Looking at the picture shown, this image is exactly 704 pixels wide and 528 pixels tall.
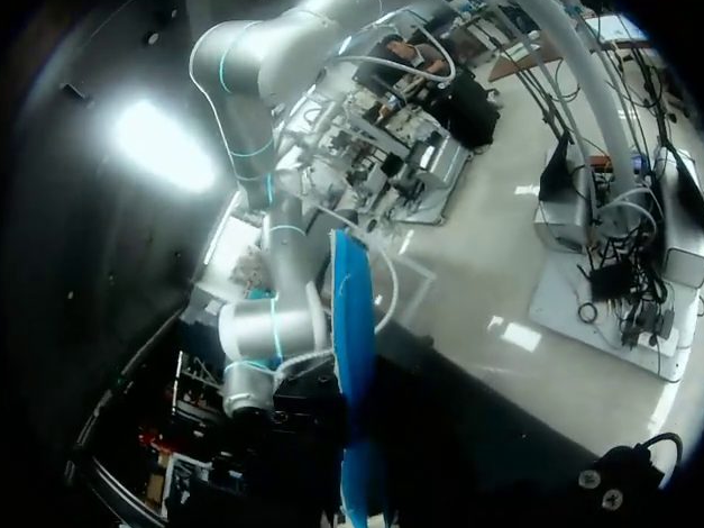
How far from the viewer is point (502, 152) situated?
136.2cm

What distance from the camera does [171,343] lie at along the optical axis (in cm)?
396.5

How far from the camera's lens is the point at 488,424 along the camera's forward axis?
8.21 inches

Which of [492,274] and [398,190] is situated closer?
[492,274]

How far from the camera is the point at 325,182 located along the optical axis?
4826mm

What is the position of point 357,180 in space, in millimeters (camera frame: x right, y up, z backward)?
(75, 1179, -3206)

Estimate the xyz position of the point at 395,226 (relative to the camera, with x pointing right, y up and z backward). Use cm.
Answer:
(44.3, 38.2, -236.5)

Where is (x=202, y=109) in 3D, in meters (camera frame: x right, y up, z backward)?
(-2.200, 2.274, -2.410)

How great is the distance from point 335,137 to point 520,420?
12.115 feet

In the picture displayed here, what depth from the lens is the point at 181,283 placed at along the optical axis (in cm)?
491.6

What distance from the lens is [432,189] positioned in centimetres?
183.6

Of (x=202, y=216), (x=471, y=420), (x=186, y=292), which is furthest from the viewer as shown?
(x=186, y=292)

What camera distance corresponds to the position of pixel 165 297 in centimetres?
411.0

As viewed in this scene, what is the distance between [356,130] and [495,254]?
1.432 m

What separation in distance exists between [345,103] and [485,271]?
1466mm

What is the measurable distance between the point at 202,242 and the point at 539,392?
6593mm

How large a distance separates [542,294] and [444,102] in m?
1.531

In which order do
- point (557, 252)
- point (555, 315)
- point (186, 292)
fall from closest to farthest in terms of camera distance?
point (555, 315), point (557, 252), point (186, 292)

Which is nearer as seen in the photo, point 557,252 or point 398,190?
point 557,252

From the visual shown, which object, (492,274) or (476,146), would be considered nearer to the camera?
(492,274)

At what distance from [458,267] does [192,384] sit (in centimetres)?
484.4

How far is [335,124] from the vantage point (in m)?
1.683

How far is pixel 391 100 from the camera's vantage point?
1.700m
